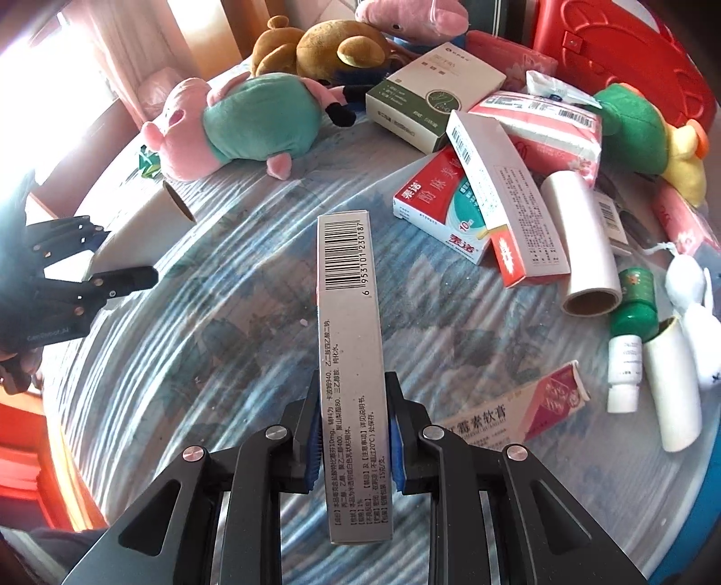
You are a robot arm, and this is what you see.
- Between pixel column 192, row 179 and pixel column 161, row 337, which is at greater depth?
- It would be pixel column 192, row 179.
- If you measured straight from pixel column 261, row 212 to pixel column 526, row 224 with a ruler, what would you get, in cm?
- Looks like 18.9 centimeters.
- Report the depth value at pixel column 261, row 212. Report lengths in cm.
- Estimated at 20.3 centimeters.
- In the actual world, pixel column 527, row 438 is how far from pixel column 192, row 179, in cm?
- Approximately 33.9 centimeters.
